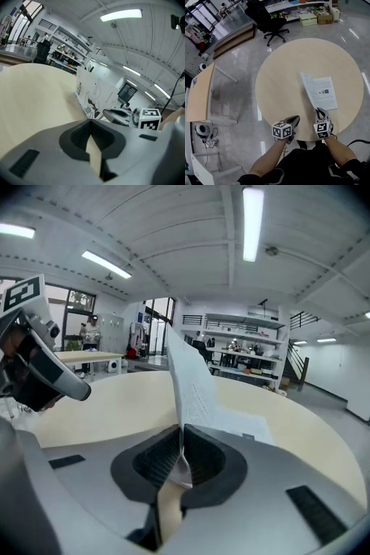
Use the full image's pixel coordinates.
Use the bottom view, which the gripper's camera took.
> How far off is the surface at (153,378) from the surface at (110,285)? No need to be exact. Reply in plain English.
The real-world distance between the surface at (110,285) and the surface at (153,378) is approximately 163 in.
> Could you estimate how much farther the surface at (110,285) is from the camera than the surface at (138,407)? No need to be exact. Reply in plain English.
The depth of the surface at (110,285) minus the depth of the surface at (138,407) comes out to 91 in.
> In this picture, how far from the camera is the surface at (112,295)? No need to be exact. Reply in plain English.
Measured from the camera, the surface at (112,295) is 119 in away.
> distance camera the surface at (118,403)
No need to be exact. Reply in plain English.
Along the camera's viewing axis, the surface at (118,403) is 12 in out.
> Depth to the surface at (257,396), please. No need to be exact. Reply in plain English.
The distance from the camera to the surface at (257,396) is 19 in.
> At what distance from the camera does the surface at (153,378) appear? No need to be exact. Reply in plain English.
Relative to the camera, the surface at (153,378) sits at a depth of 23 in.
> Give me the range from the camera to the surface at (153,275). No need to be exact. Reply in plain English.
The surface at (153,275) appears at a camera distance of 89 in.
